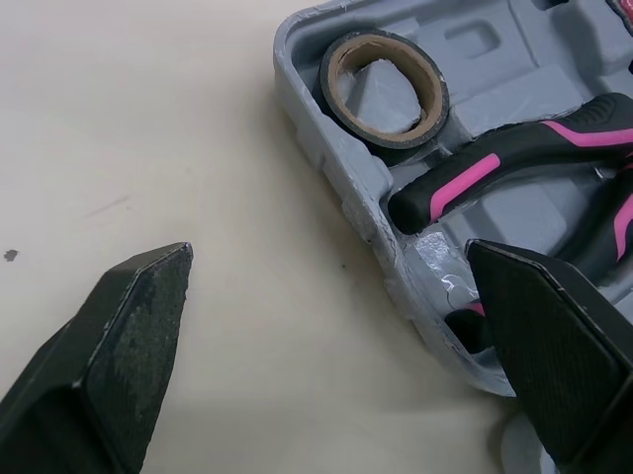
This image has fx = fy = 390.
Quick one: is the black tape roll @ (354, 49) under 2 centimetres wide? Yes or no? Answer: no
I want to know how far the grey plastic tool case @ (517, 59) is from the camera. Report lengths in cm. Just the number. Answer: 13.8
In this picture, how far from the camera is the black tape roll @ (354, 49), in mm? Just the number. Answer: 117
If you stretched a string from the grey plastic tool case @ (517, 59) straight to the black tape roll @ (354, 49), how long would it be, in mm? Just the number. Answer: 65
